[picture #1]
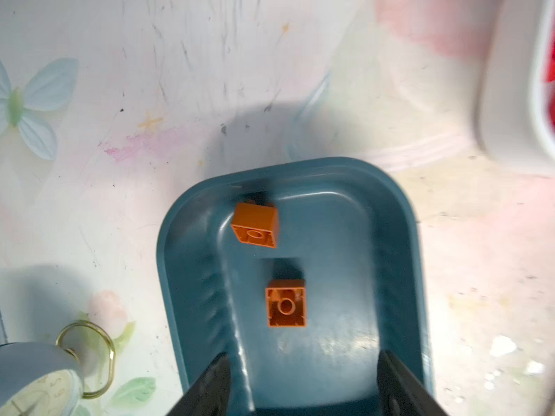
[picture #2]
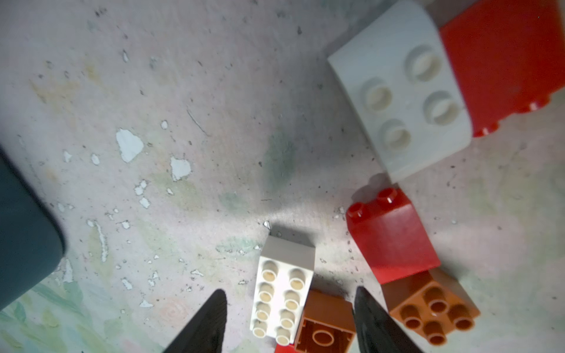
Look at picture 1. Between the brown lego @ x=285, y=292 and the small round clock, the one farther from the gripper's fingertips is the small round clock.
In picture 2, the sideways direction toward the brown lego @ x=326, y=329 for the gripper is right.
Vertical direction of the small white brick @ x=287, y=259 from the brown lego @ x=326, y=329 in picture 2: up
